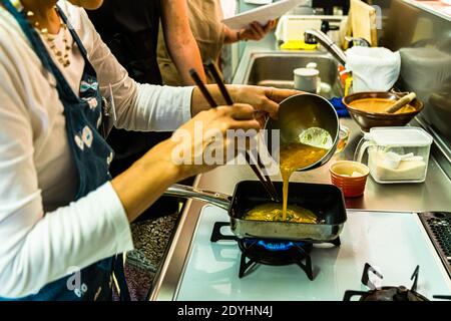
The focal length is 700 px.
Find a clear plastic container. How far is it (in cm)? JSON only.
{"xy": [396, 153], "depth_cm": 138.8}
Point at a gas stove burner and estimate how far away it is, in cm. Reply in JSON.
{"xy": [270, 252], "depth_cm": 115.6}
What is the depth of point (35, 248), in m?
0.905
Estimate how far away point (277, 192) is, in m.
1.256
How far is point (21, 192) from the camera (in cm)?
89.7
